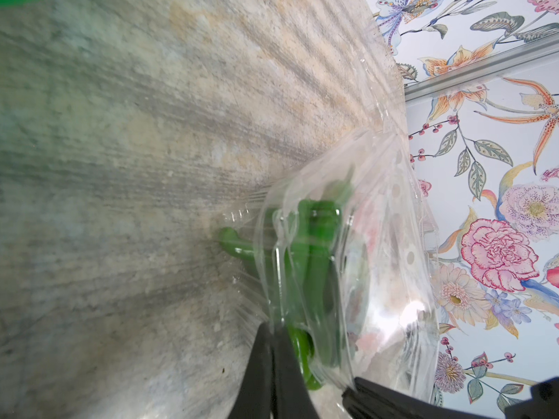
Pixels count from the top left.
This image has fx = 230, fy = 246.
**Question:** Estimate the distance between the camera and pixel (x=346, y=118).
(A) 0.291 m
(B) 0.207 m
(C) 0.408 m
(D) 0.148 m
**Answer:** A

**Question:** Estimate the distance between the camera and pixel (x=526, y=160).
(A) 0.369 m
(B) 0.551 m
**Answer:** B

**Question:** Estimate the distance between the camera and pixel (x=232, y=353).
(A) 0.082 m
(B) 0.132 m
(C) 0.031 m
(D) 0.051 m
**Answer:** B

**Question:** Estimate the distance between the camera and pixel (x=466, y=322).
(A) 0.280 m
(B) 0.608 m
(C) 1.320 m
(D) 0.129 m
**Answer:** B

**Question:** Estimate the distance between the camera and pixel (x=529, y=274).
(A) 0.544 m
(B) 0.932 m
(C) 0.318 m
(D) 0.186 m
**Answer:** A

